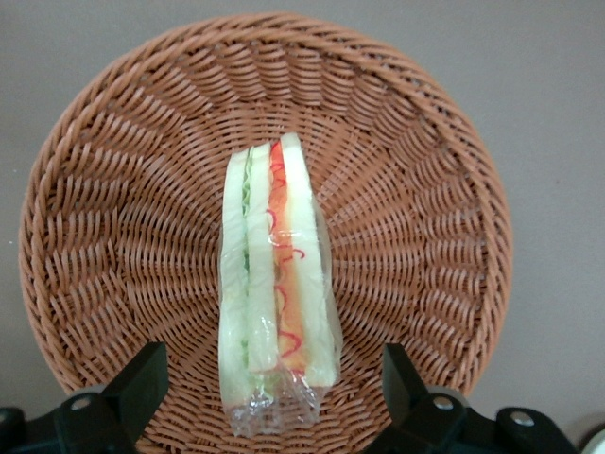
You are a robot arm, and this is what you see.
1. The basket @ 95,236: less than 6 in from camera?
nope
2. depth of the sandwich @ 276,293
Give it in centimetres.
I'd estimate 16.4 cm.
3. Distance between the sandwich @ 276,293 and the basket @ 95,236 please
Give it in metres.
The distance is about 0.154 m.
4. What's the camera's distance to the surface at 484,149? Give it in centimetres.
Around 20.5 cm.
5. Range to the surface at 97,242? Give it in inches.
9.8 in or so.
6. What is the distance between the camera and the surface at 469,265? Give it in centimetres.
I'd estimate 22.8 cm.
